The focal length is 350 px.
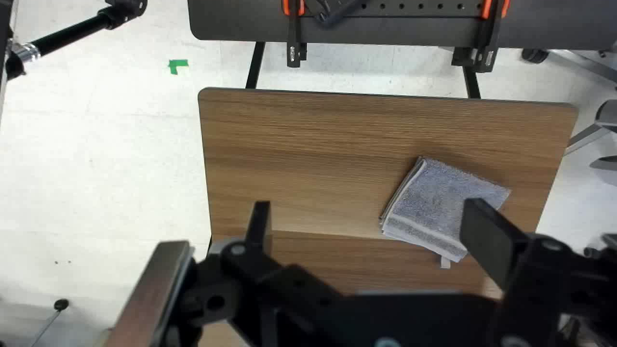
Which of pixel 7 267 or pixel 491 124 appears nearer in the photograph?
pixel 491 124

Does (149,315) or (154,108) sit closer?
(149,315)

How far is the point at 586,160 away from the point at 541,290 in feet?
5.505

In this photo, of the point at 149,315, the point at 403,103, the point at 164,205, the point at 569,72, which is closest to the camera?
the point at 149,315

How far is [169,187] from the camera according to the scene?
5.235 ft

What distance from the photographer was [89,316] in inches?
81.04

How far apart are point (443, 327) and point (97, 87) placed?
5.396 ft

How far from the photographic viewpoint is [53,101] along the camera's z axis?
4.794 feet

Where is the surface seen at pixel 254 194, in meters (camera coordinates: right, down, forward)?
(-0.113, 0.040, 0.716)

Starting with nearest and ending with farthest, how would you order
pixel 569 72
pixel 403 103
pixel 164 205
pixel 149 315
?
pixel 149 315
pixel 403 103
pixel 569 72
pixel 164 205

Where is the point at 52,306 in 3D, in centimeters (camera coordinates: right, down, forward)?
(-149.2, 75.9, 204.6)

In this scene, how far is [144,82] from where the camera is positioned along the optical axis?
138.6cm

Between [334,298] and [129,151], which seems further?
[129,151]

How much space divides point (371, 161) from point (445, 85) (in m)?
0.790

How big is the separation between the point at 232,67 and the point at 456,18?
0.953 meters

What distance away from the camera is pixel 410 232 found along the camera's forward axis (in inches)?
27.11

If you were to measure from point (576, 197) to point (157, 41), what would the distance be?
1.785 metres

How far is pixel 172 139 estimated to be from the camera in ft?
4.866

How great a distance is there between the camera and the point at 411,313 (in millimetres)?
88

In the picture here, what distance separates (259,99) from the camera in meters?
0.626

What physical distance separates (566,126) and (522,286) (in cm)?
64.8

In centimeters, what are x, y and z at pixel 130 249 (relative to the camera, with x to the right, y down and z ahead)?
(-91.1, 37.6, 179.0)

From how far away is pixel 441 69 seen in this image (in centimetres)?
126.3
